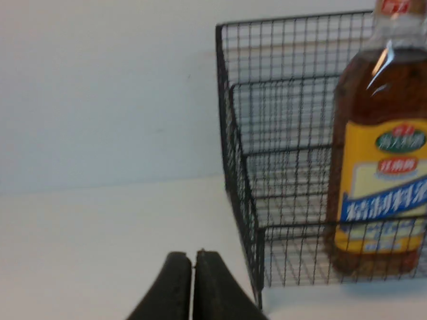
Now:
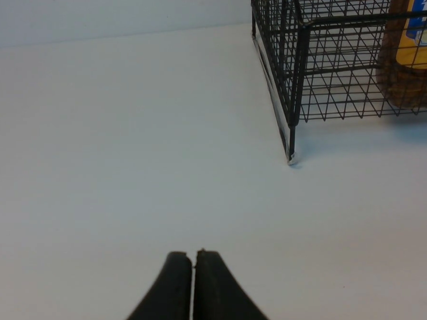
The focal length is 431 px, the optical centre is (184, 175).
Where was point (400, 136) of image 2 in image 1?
[345, 299]
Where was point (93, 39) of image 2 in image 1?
[91, 189]
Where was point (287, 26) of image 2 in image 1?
[249, 219]
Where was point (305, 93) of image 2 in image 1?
[269, 252]
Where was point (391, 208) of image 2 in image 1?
out of view
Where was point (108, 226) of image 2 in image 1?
out of view
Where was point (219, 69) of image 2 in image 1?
[198, 223]
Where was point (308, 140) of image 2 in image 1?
[271, 301]
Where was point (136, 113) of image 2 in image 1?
[127, 269]
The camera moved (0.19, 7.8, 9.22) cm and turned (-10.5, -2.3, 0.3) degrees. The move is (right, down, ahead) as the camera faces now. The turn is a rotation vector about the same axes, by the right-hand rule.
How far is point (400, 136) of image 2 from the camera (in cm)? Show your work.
In image 1: (345, 299)
Lens distortion: small
Without the rotation = (345, 299) rotated by (10.5, 2.3, -0.3) degrees = (359, 217)
Disparity in y = 217 - 136 = 81 px
Pixels from centre = 217 - 175 = 42 px
Depth = (focal length * move down - pixels from centre * move ahead) / disparity = (431 * 7.8 - 42 * 9.22) / 81 = (3361.8 - 387.24) / 81 = 2974.56 / 81 = 36.7 cm
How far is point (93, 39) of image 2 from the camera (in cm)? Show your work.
In image 1: (91, 189)
Lens distortion: small
Without the rotation = (91, 189) rotated by (10.5, 2.3, -0.3) degrees = (108, 110)
Disparity in y = 110 - 39 = 71 px
Pixels from centre = 110 - 175 = -65 px
Depth = (focal length * move down - pixels from centre * move ahead) / disparity = (431 * 7.8 - (-65) * 9.22) / 71 = (3361.8 - (-599.3)) / 71 = 3961.1 / 71 = 55.8 cm
